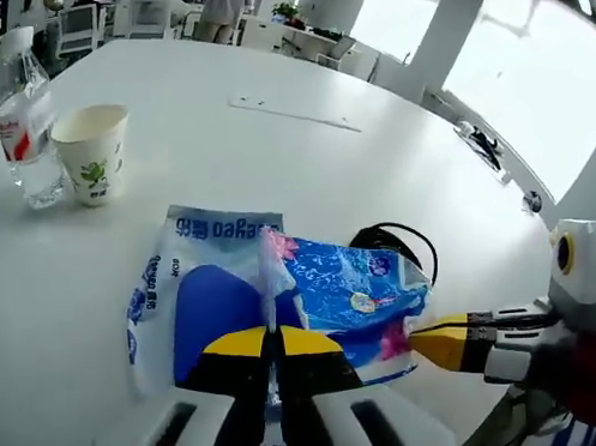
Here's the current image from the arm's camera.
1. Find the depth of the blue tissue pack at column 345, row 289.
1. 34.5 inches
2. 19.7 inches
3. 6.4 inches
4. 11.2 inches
3
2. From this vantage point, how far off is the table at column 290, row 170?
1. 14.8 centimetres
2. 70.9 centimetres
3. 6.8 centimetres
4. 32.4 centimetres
4
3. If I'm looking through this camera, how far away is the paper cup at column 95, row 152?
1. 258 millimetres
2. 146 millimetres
2
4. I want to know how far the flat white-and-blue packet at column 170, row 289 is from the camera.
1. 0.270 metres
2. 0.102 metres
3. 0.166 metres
3
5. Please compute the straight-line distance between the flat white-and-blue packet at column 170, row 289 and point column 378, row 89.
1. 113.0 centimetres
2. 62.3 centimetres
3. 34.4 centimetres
1
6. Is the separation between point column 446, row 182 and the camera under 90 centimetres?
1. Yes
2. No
1
